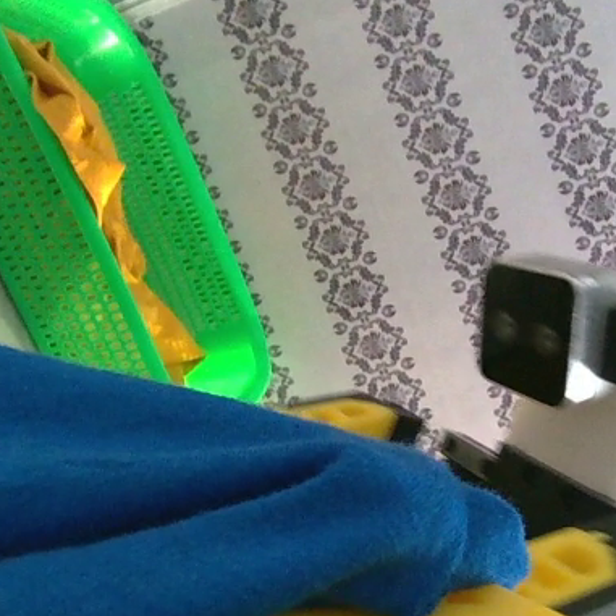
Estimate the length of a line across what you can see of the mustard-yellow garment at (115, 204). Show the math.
True size ≈ 30.4 cm
Endpoints: (34, 43), (195, 364)
Apparent size = √((195 − 34)² + (364 − 43)²) = 359 px
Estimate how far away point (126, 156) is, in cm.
61.3
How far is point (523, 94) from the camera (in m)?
0.631
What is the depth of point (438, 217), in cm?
66.0
